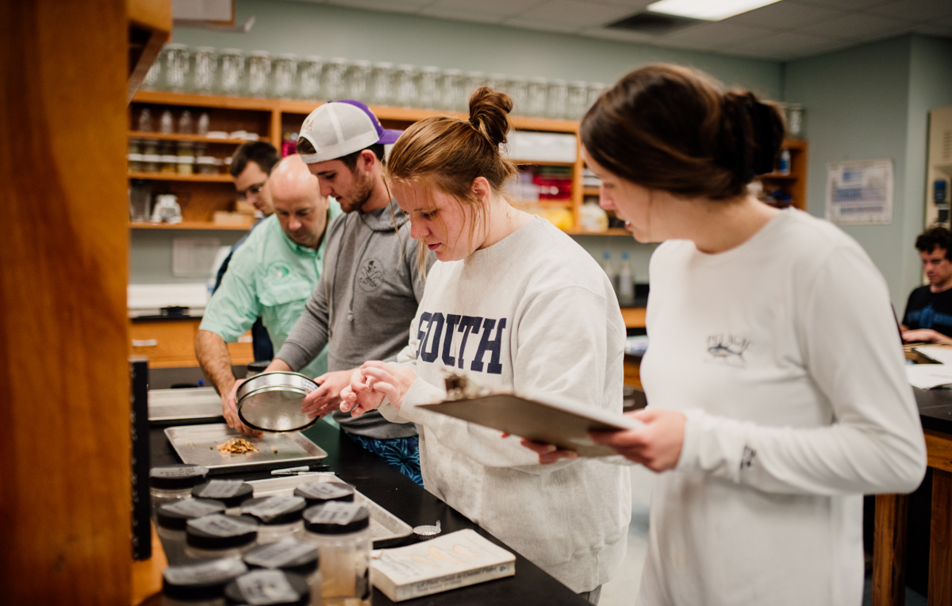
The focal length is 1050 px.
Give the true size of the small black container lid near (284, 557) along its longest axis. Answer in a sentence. My estimate is 0.09 m.
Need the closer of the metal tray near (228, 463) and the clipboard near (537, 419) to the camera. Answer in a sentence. The nearer one is the clipboard.
